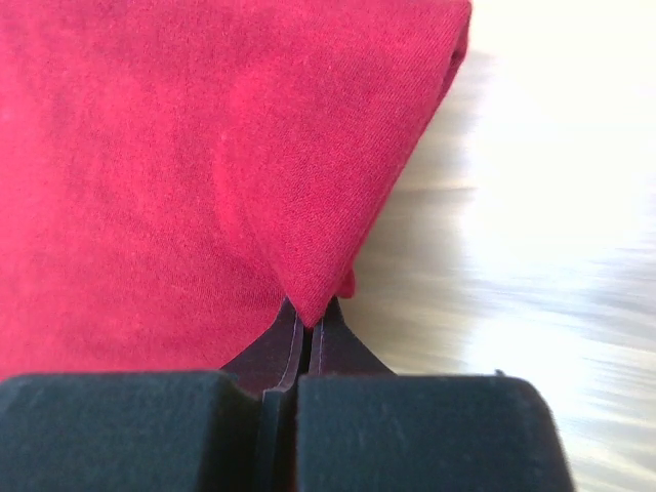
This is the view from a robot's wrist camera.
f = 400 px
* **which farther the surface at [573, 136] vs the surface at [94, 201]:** surface at [94, 201]
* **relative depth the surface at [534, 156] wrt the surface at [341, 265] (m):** 0.024
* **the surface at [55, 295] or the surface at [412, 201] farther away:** surface at [55, 295]
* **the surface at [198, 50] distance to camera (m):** 0.148
